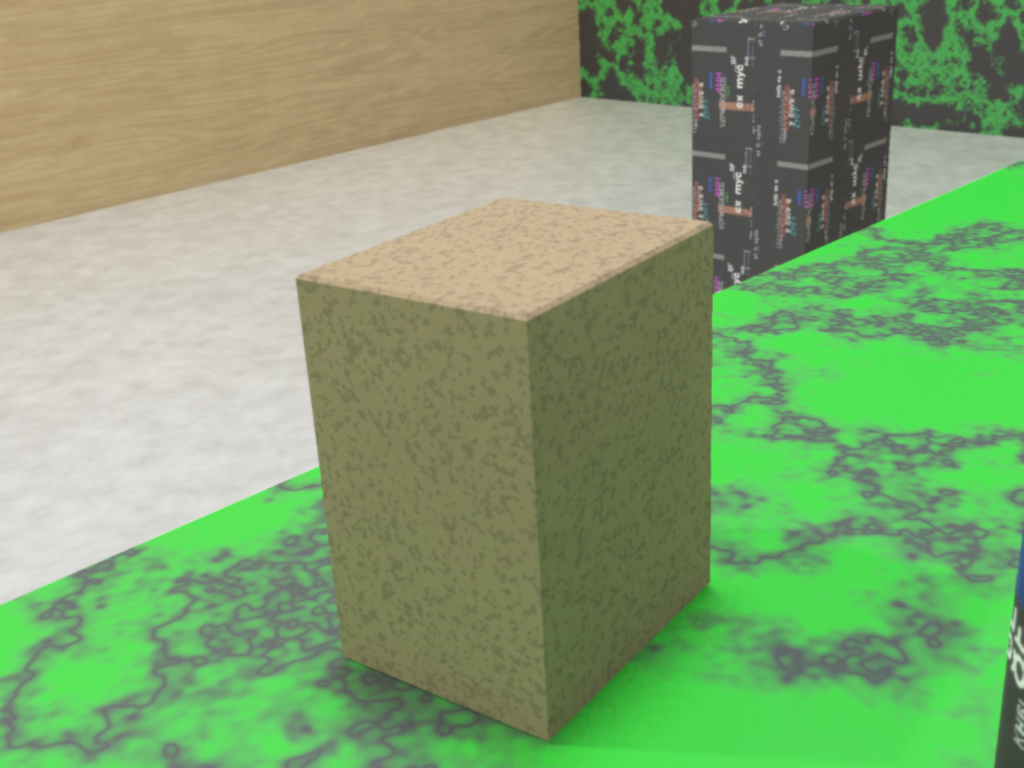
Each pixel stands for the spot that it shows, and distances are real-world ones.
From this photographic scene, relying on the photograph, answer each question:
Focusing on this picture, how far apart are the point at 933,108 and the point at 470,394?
4.033 metres

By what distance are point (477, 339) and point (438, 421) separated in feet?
0.068

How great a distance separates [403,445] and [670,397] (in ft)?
0.191

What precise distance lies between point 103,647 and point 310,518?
0.069m

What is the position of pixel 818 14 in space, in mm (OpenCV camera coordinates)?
(447, -539, 1773)

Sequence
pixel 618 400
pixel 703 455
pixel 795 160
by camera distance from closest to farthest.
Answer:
pixel 618 400
pixel 703 455
pixel 795 160

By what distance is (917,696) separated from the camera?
24.5 centimetres

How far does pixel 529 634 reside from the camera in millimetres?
230

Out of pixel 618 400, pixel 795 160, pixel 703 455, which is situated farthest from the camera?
pixel 795 160

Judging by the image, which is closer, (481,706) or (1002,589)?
(481,706)

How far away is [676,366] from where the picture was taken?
25.3 cm

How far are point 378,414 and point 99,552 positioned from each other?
1512 mm

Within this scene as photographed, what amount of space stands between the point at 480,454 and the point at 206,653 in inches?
3.70

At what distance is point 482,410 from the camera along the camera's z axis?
0.217 metres

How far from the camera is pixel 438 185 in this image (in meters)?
3.570

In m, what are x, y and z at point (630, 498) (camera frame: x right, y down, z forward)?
(0.024, 0.023, 0.247)

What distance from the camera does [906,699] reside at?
244 millimetres

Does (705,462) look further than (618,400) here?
Yes

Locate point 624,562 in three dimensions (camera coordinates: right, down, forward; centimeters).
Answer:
(2.3, 3.7, 25.0)

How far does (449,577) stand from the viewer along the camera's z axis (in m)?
0.238

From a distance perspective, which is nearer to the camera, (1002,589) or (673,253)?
(673,253)

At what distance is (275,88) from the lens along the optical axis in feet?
12.642

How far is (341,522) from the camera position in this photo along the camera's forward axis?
9.92 inches
